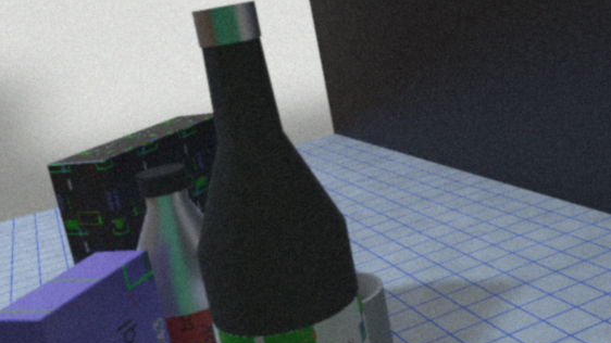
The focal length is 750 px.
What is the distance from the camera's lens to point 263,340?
35.4 cm

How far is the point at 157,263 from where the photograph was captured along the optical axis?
1.530 ft

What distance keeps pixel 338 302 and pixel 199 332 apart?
13.9 cm

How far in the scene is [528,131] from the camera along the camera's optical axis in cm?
92.2

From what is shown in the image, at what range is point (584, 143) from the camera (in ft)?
2.716

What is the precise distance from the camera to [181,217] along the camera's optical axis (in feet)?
1.548

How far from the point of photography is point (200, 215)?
484 mm

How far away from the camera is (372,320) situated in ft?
1.750

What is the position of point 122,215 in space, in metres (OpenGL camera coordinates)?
(-0.139, -0.033, -0.586)

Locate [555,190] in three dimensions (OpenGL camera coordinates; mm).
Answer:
(306, -24, -903)

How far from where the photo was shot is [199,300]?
46.6 centimetres

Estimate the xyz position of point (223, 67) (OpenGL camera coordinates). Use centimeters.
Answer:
(-3.7, 4.8, -34.7)

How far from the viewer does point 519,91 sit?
919 mm
